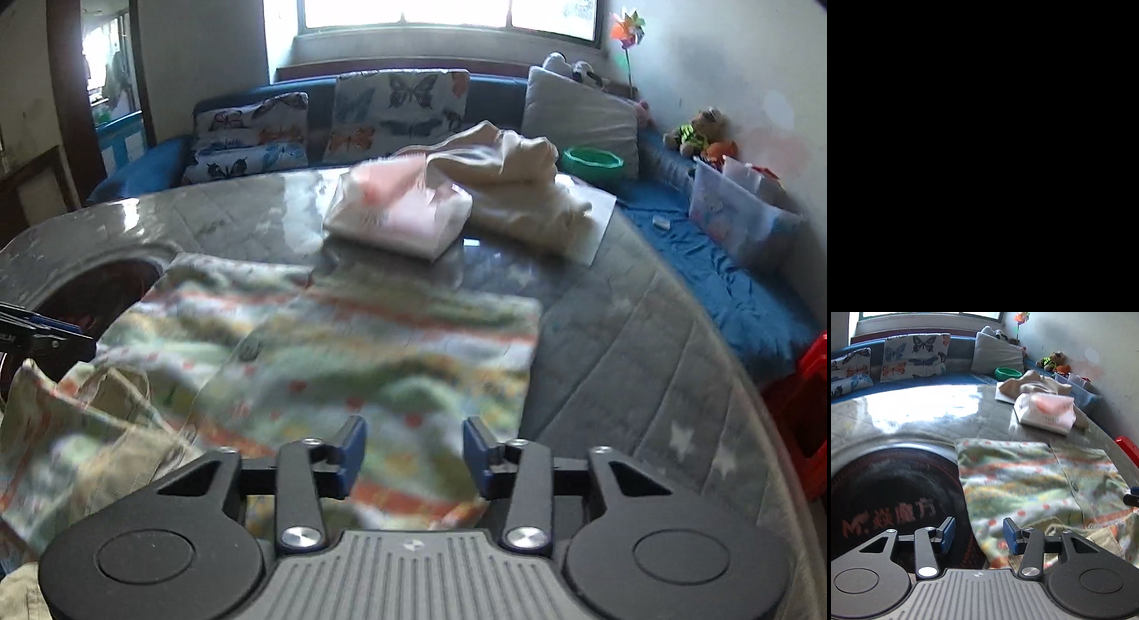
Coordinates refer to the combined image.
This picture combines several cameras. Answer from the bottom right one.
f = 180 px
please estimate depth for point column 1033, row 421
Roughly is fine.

Approximately 34 cm.

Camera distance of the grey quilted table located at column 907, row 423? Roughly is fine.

Approximately 28 cm.

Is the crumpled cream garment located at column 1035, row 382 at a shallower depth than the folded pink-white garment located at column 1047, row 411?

No.

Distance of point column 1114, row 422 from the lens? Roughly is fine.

Approximately 126 cm.

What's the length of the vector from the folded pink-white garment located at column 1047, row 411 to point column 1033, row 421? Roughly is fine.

Approximately 4 cm.

